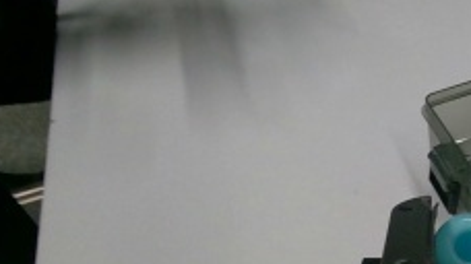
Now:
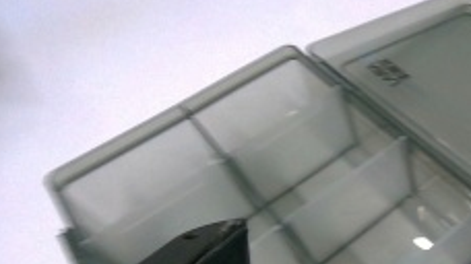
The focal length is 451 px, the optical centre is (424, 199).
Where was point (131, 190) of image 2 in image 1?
[464, 125]
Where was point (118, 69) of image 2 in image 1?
[419, 18]
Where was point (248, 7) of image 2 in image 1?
out of view
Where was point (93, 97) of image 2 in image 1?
[400, 38]
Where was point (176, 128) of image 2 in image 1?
out of view
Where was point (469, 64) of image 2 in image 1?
out of view
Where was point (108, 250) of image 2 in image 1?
out of view
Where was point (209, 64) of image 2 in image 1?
out of view
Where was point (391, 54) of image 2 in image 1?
out of view
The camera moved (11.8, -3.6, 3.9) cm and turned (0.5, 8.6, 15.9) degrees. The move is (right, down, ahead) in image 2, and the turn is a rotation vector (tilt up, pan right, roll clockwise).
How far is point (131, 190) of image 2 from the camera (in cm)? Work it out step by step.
Same point in image 1: (464, 125)
Lens distortion: small
With the camera's turn undone = (464, 125) rotated by (-0.5, -8.6, -15.9) degrees = (376, 130)
Parallax in x = 376 − 131 = 245 px
Pixels from centre = 376 − 424 = -48 px
Depth = (focal length × move right − pixels from centre × move ahead) ÷ parallax = (451 × 11.8 − (-48) × 3.9) ÷ 245 = (5321.8 − (-187.2)) ÷ 245 = 5509 ÷ 245 = 22.5 cm
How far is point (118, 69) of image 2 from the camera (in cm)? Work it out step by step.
Same point in image 1: (419, 18)
Lens distortion: small
With the camera's turn undone = (419, 18) rotated by (-0.5, -8.6, -15.9) degrees = (302, 37)
Parallax in x = 302 − 118 = 184 px
Pixels from centre = 302 − 424 = -122 px
Depth = (focal length × move right − pixels from centre × move ahead) ÷ parallax = (451 × 11.8 − (-122) × 3.9) ÷ 184 = (5321.8 − (-475.8)) ÷ 184 = 5797.6 ÷ 184 = 31.5 cm
